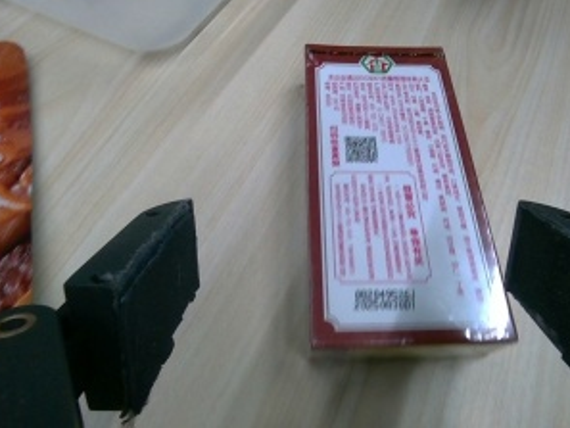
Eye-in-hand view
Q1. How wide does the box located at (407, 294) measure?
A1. 0.056 m

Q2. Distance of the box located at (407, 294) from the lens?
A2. 0.120 m

